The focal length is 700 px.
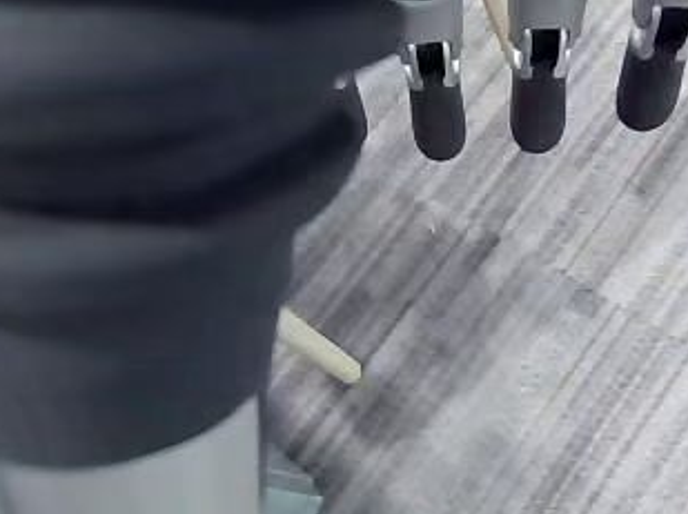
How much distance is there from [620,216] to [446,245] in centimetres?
16.8

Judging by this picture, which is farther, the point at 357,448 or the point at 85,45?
the point at 357,448

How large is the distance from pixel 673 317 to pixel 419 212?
26.8 centimetres

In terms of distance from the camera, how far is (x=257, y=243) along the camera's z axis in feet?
0.20

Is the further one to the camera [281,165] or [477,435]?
[477,435]

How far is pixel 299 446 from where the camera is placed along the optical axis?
0.67 meters

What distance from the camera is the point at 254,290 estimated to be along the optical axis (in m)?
0.07

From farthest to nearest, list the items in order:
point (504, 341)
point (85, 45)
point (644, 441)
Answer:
point (504, 341) → point (644, 441) → point (85, 45)

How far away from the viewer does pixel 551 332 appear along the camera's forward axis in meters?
0.61

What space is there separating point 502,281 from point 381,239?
0.14 metres

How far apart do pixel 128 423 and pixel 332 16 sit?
0.130ft

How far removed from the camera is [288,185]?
0.202 ft

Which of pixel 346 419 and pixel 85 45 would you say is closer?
pixel 85 45

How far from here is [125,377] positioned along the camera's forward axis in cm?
6.3

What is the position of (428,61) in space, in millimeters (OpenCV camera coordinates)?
(19, -44, 155)

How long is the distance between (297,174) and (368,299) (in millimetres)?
641

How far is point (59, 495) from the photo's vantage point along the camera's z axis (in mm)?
68

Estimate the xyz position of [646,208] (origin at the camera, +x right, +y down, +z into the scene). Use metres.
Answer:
(0.279, -0.045, 0.622)

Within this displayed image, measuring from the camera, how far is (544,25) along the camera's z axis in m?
0.14

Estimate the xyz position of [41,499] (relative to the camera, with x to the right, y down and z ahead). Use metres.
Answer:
(-0.028, 0.022, 0.068)

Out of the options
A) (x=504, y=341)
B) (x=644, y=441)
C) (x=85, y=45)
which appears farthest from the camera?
(x=504, y=341)

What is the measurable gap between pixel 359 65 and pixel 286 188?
1.3 centimetres

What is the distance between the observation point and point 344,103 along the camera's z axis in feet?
0.21
